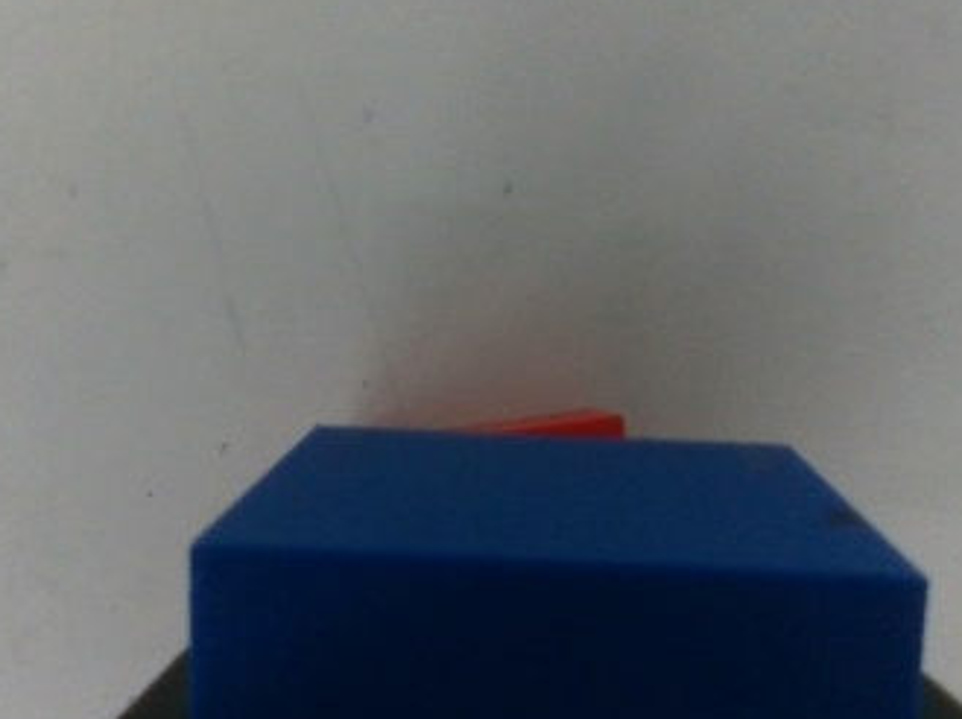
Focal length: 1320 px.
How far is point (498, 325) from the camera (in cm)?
24.5
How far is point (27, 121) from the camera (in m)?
0.244
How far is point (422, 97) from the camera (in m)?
0.247
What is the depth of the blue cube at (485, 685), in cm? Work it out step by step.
Actual size ≈ 5.8 cm
Edge pixels: (191, 685), (919, 685)
Size in the image = 919 − 191 = 728 px
Depth = focal length × actual size ÷ size in the image = 1320 × 5.8 ÷ 728 = 10.5 cm
